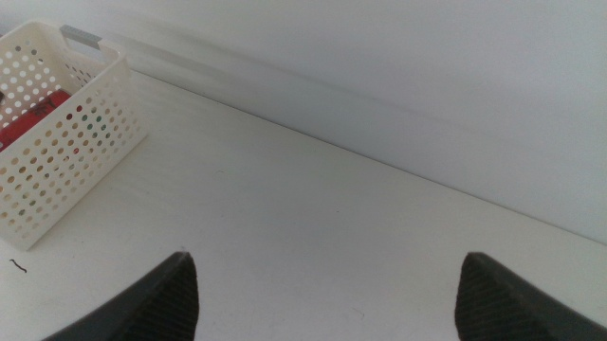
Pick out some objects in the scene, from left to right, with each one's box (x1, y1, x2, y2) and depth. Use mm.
- white perforated plastic basket: [0, 22, 147, 250], 502 mm
- red object: [0, 90, 70, 152], 659 mm

